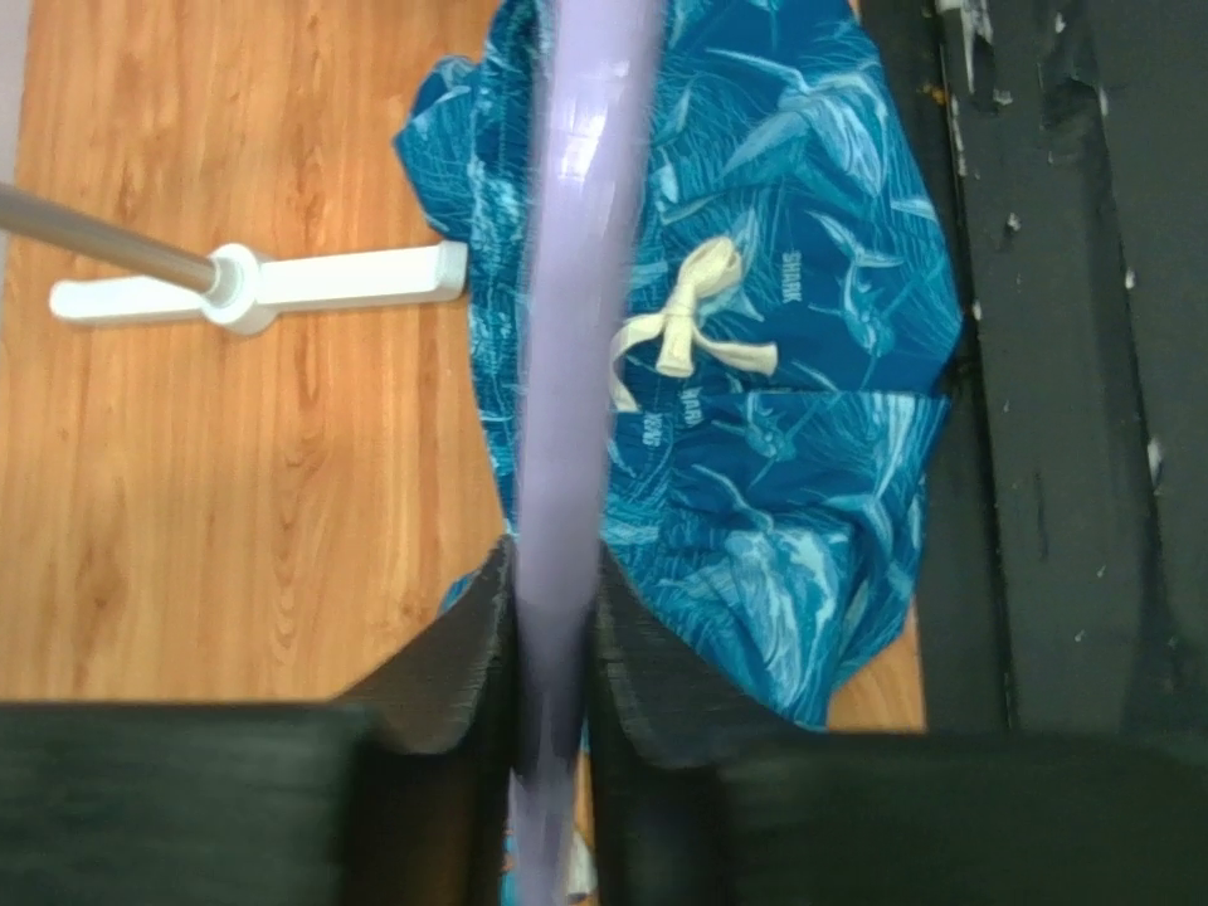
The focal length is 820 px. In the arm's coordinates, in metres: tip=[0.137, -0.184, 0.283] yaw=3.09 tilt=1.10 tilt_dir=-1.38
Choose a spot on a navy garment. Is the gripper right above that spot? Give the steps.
Navy garment: pixel (763, 517)
Spot straight below the gripper: (780, 585)
Gap right in the image ~ -0.007 m
Gap up in the image ~ 0.029 m
Image right, in the arm's axes = (cos(yaw), sin(yaw)) = (cos(3.09), sin(3.09)) = (-0.999, 0.052)
Image up, in the arm's axes = (-sin(yaw), cos(yaw)) = (-0.052, -0.999)
Move = gap right * image right + gap up * image up = -0.007 * (-0.999, 0.052) + 0.029 * (-0.052, -0.999) = (0.005, -0.029) m
Target = tip + move = (0.137, -0.184) + (0.005, -0.029) = (0.142, -0.213) m
Distance to move = sqrt(0.005**2 + (-0.029)**2) = 0.029 m
Lined up (within 0.02 m)? 0.029 >= 0.02, so no
